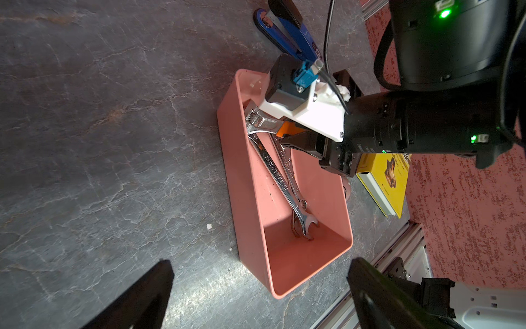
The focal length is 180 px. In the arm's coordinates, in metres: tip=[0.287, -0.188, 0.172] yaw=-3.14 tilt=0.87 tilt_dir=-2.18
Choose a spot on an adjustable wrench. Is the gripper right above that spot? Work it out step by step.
Adjustable wrench: at (263, 122)
Going straight down, the gripper lands at: (186, 231)
Gap right in the image: about 0.086 m
Gap up in the image: about 0.139 m
Image right, in the arm's axes = (cos(yaw), sin(yaw)) = (cos(-3.14), sin(-3.14)) = (-1.000, -0.002)
Image up, in the arm's axes = (-sin(yaw), cos(yaw)) = (0.002, -1.000)
Move = gap right * image right + gap up * image up = 0.086 * (-1.000, -0.002) + 0.139 * (0.002, -1.000) = (-0.086, -0.139) m
Goal = tip + move = (0.287, -0.188) + (-0.086, -0.139) = (0.201, -0.327) m
Length of the move = sqrt((-0.086)^2 + (-0.139)^2) = 0.163 m
Lined up (within 0.02 m)? 0.163 >= 0.02, so no
